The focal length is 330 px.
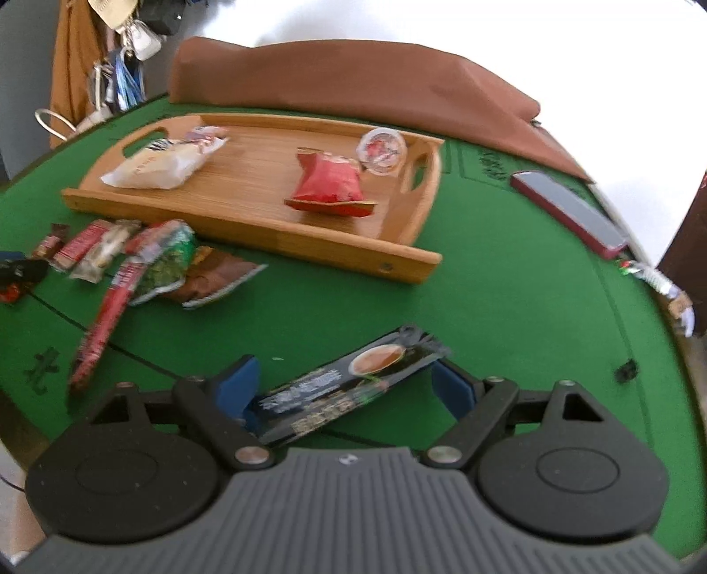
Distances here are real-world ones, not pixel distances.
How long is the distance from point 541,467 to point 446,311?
0.164 metres

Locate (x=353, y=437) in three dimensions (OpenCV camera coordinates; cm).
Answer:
(0.2, 7.3, 14.2)

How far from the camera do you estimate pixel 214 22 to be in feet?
2.768

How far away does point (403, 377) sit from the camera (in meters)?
0.145

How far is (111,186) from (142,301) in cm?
20.1

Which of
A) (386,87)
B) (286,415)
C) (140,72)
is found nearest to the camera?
(286,415)

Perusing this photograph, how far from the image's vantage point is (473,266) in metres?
0.246

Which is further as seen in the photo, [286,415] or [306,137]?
[306,137]

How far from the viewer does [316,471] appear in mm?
53

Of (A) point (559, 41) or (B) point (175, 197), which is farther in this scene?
(A) point (559, 41)

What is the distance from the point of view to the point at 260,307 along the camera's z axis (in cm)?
19.8

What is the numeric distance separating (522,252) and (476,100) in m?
0.354

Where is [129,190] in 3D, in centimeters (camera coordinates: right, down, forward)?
(-22.4, -9.3, 27.4)

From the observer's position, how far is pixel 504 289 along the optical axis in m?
0.229

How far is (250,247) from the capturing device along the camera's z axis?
233mm

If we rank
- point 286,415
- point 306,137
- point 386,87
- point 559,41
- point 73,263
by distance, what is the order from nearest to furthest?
point 286,415 < point 73,263 < point 306,137 < point 386,87 < point 559,41

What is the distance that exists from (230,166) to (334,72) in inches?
13.13

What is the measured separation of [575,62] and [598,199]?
67.6 centimetres

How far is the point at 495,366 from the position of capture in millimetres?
178

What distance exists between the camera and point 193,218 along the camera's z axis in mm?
224

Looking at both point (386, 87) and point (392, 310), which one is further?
point (386, 87)

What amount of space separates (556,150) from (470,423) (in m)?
0.547

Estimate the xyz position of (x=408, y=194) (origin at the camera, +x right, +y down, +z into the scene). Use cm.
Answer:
(4.9, -7.1, 26.3)
